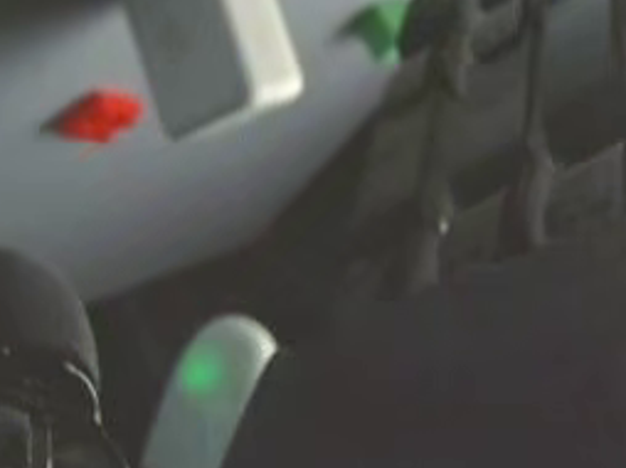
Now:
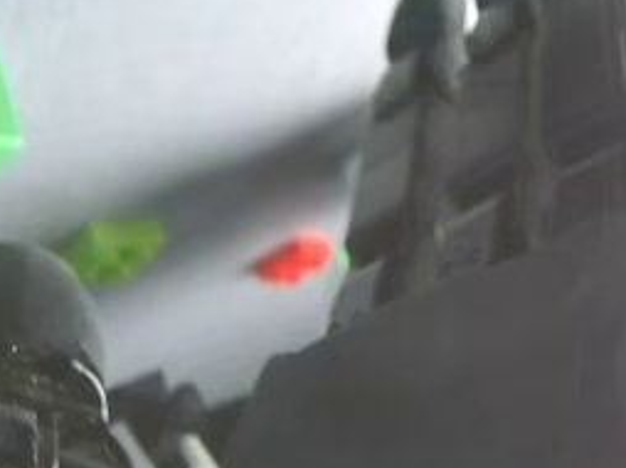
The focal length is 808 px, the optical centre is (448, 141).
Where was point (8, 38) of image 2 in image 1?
out of view
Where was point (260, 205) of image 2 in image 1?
[34, 39]
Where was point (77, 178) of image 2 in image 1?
out of view
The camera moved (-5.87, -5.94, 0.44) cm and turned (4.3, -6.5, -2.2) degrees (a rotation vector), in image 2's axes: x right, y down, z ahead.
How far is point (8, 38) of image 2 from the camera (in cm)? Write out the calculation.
In image 1: out of view, so can't triangulate
Estimated depth ≈ 22.4 cm
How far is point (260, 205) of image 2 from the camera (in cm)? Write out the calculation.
In image 1: (34, 39)
Lens distortion: small
With the camera's turn undone = (34, 39) rotated by (-4.3, 6.5, 2.2) degrees = (149, 90)
Shift in y = 90 - 205 = -115 px
Pixels from centre = 90 - 141 = -51 px
Depth = (focal length × move down - pixels from centre × move ahead) / shift = (808 × (-5.94) - (-51) × 0.44) / (-115) = (-4799.52 - (-22.44)) / (-115) = -4777.08 / (-115) = 41.5 cm
